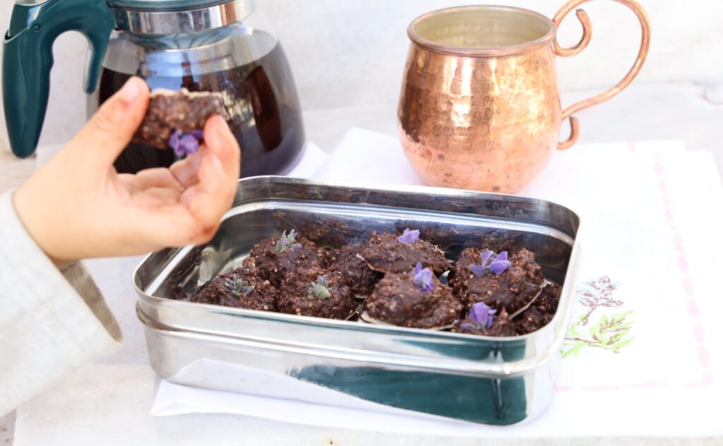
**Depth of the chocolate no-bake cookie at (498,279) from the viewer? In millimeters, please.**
Looks like 492 mm.

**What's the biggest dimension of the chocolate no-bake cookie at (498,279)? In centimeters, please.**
Maybe 4.1 cm.

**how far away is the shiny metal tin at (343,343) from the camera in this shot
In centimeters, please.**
It's roughly 45.4 cm from the lens.

